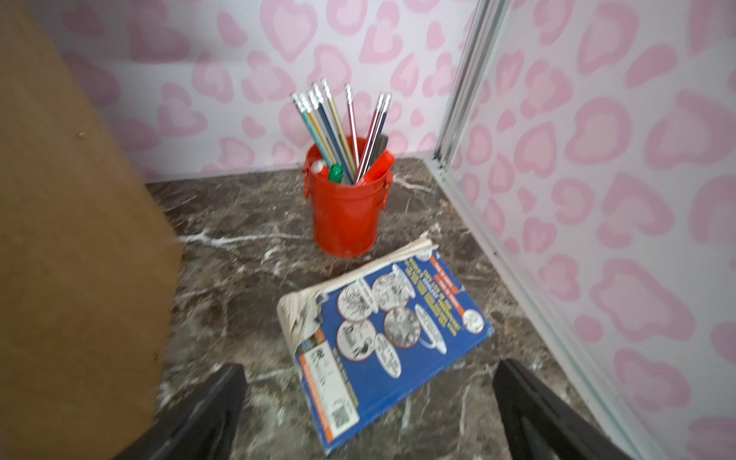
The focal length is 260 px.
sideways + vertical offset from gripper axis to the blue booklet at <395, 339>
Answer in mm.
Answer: 24 mm right and 117 mm down
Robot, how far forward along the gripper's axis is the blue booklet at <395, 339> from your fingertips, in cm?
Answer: about 12.3 cm
